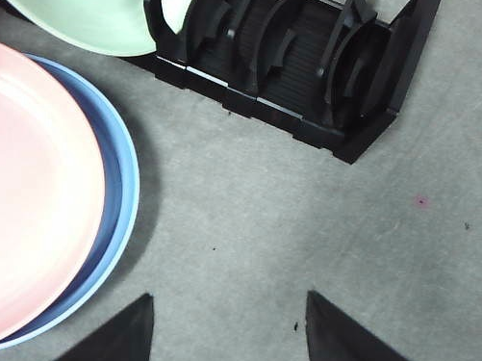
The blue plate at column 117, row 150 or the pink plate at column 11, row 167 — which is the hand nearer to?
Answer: blue plate
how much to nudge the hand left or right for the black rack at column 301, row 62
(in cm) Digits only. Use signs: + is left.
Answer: -5.6
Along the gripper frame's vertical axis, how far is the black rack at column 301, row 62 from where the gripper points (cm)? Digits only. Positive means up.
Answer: +5.2
